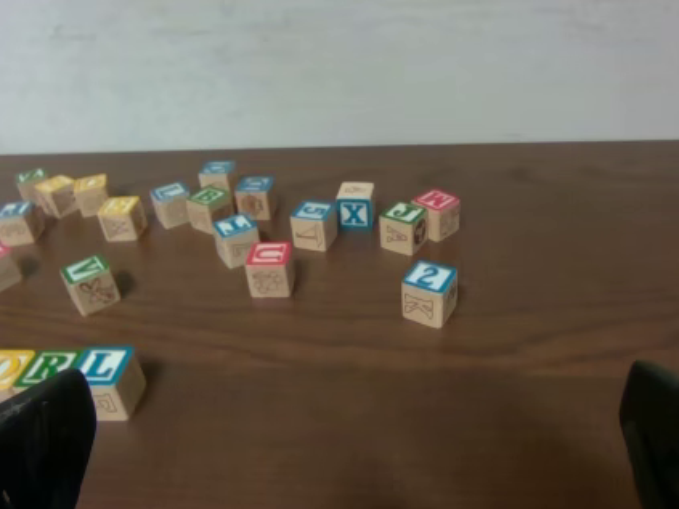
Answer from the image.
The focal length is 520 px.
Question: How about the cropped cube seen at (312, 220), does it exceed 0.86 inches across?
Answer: Yes.

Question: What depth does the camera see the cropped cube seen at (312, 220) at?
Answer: 17 inches.

